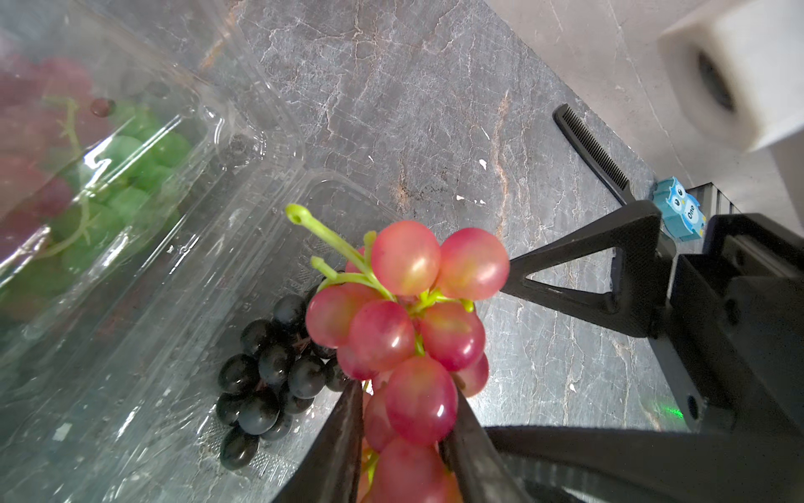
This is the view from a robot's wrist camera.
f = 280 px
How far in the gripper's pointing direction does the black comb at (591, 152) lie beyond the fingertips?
27.8 centimeters
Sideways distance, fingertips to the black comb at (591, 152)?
right 22.6 centimeters
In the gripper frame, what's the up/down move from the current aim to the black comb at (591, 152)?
up 2.5 centimeters
